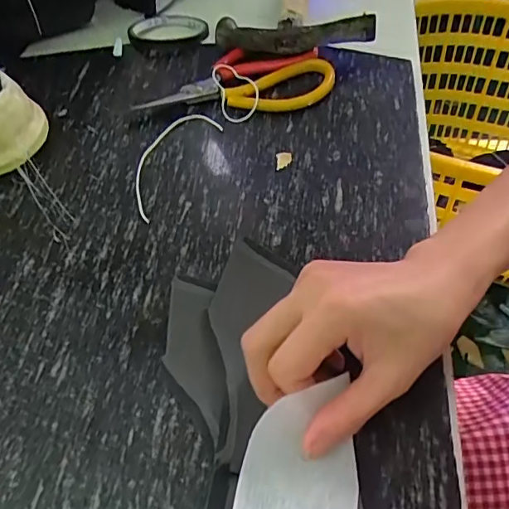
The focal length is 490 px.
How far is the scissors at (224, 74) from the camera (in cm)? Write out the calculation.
Edge pixels: (132, 107), (315, 103)
Real size parallel to the image plane ~ 16.5 cm
Size in the image = sqrt((315 - 132)**2 + (107 - 103)**2) = 183 px
Distance = focal length * real size / size in the image = 490 * 16.5 / 183 = 44.2 cm
